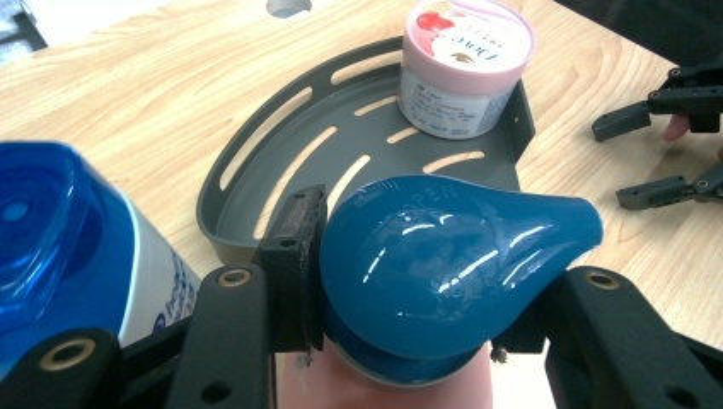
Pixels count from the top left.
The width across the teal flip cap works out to 0.051 metres.
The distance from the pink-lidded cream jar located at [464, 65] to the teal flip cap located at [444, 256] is 0.215 metres.
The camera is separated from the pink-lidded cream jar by 0.253 metres.
